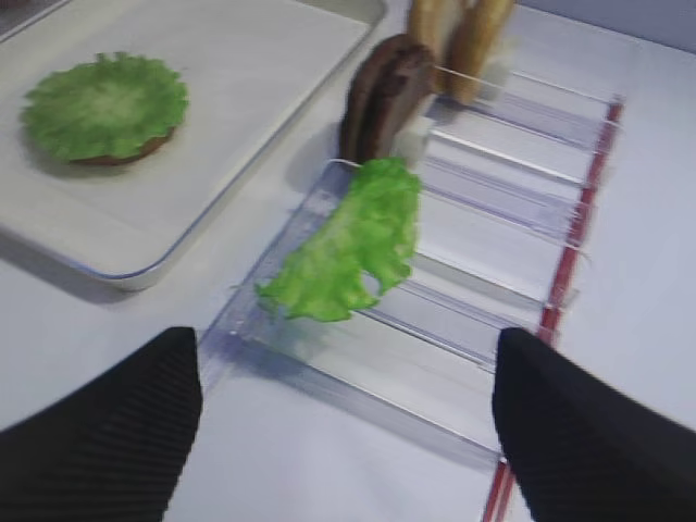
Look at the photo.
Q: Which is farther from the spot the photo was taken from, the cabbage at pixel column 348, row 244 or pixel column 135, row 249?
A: Pixel column 135, row 249
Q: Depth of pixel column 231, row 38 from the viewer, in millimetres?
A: 490 mm
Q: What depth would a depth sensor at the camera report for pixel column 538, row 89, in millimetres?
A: 474 mm
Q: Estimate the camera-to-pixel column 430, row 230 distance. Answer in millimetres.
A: 369 mm
